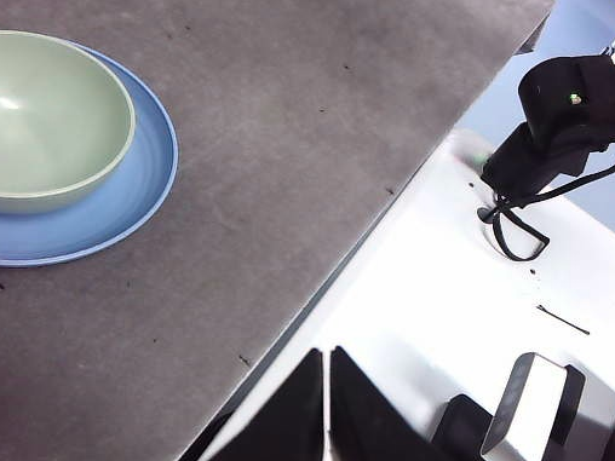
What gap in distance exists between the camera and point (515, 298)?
0.50 m

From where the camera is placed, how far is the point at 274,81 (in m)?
0.53

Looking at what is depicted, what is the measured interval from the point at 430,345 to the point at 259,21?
370mm

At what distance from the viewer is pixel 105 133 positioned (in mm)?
407

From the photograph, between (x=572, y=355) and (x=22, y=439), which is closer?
(x=22, y=439)

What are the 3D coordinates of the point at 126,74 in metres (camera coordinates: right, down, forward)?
(-0.145, -0.126, 0.450)

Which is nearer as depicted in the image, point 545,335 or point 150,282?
point 150,282

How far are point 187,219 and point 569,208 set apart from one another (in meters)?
0.42

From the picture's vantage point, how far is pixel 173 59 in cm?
50.1

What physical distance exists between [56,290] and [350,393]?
0.31 meters

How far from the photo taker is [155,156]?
43.1cm

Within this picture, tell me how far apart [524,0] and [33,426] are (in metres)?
0.84

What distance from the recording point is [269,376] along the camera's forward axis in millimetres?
380

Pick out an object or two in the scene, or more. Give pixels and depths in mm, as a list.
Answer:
- small grey box (530, 419): 332 mm
- bowl (22, 116): 413 mm
- black arm mount (573, 110): 445 mm
- plate (138, 183): 414 mm

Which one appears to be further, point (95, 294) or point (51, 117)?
point (51, 117)

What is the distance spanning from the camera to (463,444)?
1.301 feet

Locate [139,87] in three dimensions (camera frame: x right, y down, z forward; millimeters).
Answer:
(-135, -115, 450)

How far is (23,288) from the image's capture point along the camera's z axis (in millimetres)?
352
